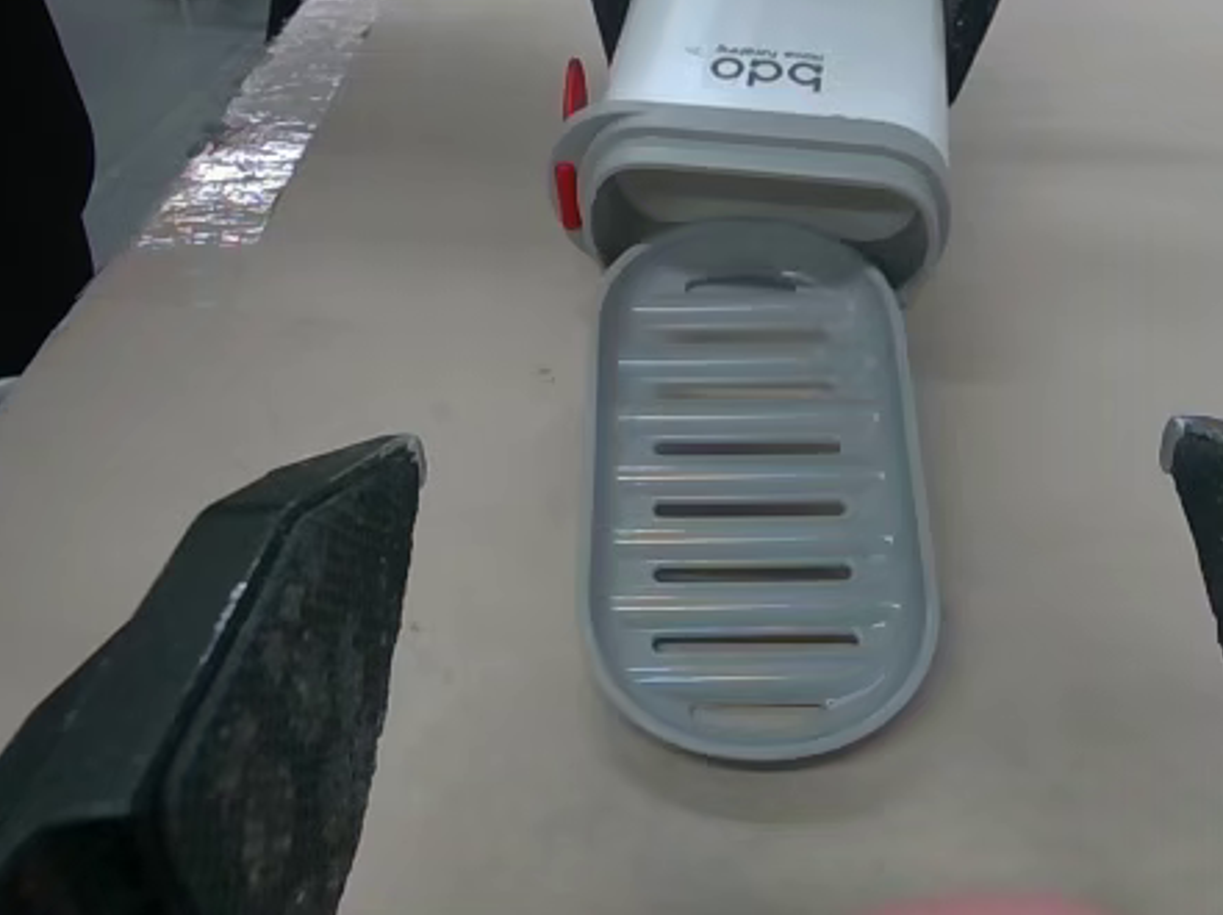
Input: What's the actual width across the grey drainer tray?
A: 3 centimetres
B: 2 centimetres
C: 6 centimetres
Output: C
